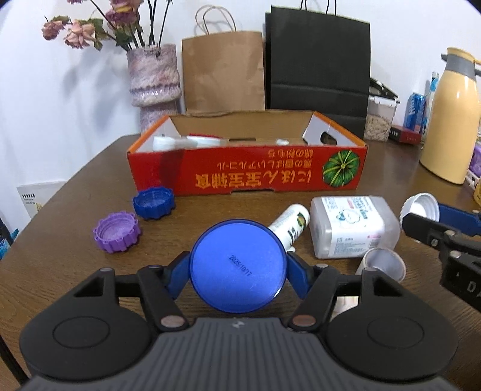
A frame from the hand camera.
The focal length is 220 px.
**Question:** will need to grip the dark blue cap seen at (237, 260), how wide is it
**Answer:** approximately 61 mm

